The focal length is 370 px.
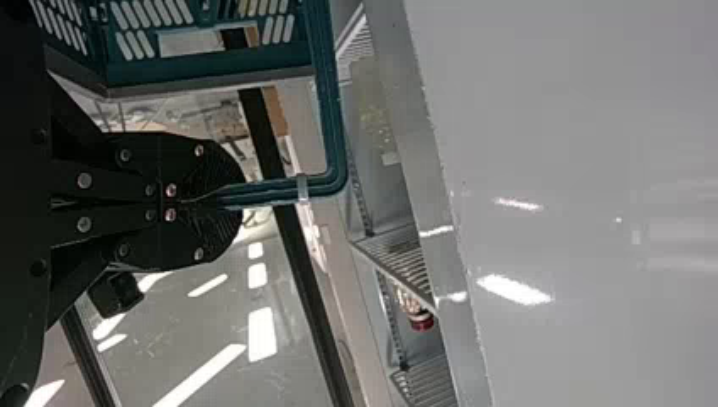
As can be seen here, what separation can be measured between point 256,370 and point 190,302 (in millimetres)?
228

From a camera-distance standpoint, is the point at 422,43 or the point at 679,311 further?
the point at 679,311

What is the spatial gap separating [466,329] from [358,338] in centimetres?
71.2

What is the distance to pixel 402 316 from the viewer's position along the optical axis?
725mm

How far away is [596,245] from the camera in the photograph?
19.4 centimetres

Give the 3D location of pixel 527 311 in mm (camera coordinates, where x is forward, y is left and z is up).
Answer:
(185, -85, -55)

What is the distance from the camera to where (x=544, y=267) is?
0.186 meters

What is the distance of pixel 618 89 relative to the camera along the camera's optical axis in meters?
0.189

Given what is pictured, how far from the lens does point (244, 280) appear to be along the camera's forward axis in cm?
87.0

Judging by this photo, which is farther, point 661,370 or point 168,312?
point 168,312

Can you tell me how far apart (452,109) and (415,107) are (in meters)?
0.017

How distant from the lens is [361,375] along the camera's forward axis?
33.87 inches

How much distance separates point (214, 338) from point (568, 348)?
845 mm

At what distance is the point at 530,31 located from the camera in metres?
0.173

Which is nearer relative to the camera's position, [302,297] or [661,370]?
[661,370]

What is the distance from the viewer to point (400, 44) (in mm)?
168

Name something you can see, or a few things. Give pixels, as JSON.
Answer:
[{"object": "basket handle", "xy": [325, 109]}]

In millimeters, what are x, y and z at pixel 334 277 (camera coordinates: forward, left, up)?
(838, 56, -172)
